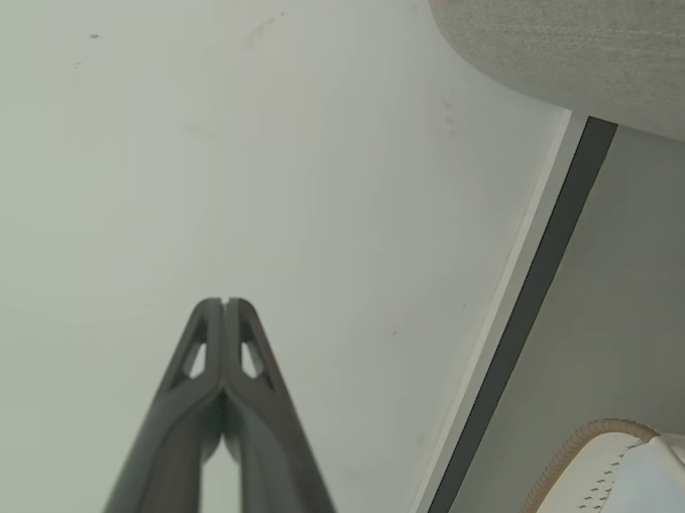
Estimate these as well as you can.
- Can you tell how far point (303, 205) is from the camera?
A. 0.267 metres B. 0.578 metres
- B
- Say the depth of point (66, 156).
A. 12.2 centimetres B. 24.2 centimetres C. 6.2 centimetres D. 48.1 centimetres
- D
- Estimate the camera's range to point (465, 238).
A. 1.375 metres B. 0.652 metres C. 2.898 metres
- B
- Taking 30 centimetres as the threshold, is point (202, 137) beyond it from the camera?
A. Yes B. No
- A
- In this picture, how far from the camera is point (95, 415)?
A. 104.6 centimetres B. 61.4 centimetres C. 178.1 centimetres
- B
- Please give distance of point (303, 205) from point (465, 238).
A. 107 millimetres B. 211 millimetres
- B
